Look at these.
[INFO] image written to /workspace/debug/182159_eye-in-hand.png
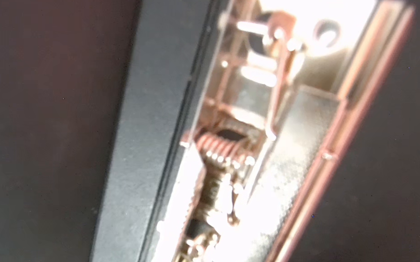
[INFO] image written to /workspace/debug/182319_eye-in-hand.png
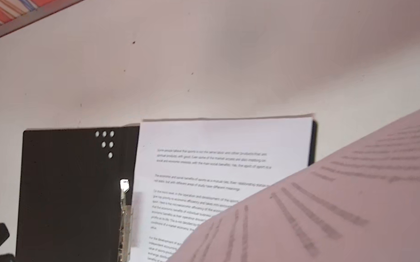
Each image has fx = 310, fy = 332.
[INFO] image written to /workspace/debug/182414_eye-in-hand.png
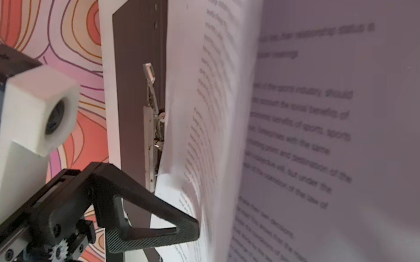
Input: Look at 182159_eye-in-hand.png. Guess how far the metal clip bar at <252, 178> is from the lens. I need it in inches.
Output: 2.9
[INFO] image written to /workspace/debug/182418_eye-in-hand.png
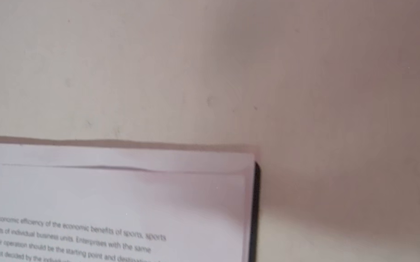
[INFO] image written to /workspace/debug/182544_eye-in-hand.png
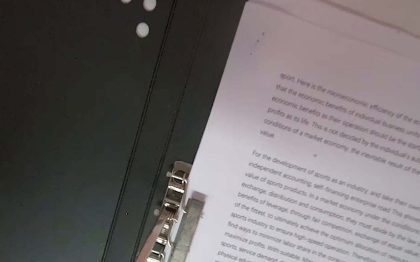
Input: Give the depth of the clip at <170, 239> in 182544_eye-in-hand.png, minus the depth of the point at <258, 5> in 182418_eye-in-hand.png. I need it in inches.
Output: 1.7
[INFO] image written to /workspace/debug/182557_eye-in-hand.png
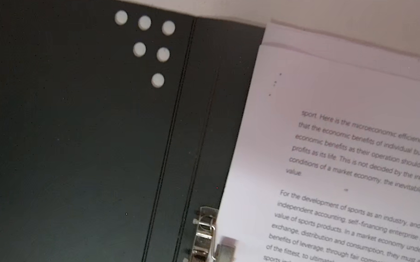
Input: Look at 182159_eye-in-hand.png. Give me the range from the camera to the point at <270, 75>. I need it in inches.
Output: 2.8
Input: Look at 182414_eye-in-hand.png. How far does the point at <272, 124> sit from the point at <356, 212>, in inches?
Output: 2.1
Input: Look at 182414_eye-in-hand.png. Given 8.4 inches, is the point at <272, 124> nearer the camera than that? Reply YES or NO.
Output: YES
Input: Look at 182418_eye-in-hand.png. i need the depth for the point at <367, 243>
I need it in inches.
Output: 5.3
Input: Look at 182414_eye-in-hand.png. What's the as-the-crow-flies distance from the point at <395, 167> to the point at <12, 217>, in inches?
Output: 6.8
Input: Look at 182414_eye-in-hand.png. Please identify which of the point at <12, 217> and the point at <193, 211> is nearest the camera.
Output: point at <12, 217>
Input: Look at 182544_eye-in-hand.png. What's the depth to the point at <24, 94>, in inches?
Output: 7.4
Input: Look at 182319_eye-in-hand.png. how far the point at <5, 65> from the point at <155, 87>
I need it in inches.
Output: 15.1
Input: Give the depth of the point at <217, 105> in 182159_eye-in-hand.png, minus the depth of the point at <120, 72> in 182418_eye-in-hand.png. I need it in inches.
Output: -3.2
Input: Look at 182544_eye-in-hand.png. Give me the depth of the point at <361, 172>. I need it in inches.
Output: 8.2
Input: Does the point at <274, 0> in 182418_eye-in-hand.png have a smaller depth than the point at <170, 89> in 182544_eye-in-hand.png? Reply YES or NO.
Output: YES
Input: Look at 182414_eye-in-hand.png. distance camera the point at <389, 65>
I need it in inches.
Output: 4.1
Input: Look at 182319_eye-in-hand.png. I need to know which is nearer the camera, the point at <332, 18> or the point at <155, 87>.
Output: point at <332, 18>
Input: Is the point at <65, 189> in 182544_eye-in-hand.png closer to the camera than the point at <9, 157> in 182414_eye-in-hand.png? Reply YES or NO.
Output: NO
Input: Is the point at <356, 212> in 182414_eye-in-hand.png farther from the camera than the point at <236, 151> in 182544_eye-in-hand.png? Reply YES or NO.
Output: NO
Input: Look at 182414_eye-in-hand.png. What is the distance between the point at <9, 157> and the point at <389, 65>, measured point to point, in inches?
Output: 5.7
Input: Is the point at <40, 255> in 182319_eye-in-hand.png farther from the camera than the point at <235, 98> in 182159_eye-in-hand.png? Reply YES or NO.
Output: YES
